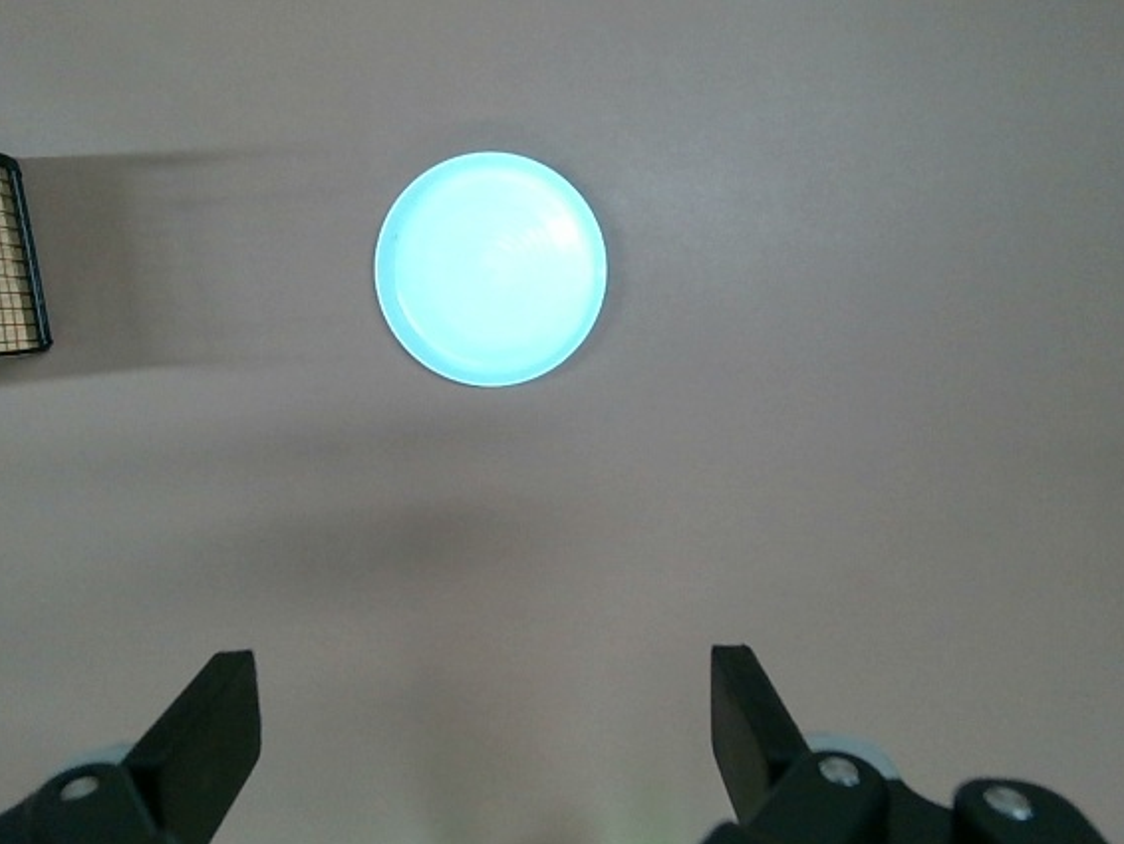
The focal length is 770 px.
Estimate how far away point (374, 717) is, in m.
0.674
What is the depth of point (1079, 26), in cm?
60.2
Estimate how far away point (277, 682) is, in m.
0.669
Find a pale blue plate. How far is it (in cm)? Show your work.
Position in the image: (487, 249)
Edges: (491, 153), (491, 386)
Size in the image = 386 − 153 = 233 px
Actual size ≈ 18.6 cm
Depth = focal length × actual size / size in the image = 770 × 18.6 / 233 = 61.5 cm
